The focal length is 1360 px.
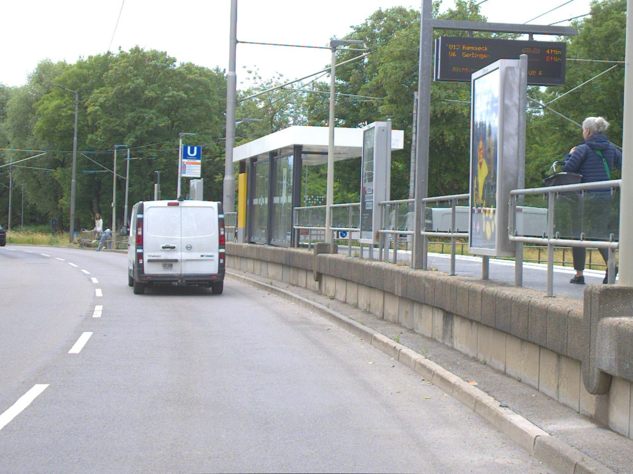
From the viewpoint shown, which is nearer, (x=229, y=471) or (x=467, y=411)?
(x=229, y=471)

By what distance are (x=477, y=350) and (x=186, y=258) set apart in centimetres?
1374

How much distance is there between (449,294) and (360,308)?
289 inches

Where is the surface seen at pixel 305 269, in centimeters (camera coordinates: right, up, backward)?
(-23, -70, -2919)

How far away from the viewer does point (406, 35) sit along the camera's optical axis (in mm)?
76190

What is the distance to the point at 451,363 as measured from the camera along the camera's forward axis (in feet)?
44.7

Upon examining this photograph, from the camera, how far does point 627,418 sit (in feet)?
28.7

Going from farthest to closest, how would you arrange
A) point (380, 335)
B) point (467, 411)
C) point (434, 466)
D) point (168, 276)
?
point (168, 276) > point (380, 335) > point (467, 411) > point (434, 466)

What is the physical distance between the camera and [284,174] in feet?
111

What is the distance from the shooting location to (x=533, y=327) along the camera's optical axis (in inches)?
433

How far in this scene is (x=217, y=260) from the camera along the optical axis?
88.4 ft

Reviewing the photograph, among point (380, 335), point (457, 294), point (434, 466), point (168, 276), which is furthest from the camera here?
point (168, 276)

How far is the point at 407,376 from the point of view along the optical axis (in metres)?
13.7

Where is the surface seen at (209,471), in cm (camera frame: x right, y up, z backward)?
(-66, -144, -834)

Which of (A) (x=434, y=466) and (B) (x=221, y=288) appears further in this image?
(B) (x=221, y=288)

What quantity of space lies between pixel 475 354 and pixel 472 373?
1087 mm

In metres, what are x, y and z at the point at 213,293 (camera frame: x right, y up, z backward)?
(-2.18, -1.19, -28.54)

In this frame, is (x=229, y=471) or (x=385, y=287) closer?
(x=229, y=471)

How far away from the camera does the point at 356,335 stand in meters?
18.8

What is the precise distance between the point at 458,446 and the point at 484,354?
13.6ft

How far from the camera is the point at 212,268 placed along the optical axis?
26957mm

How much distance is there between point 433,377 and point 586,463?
17.3ft

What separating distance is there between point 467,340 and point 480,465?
222 inches
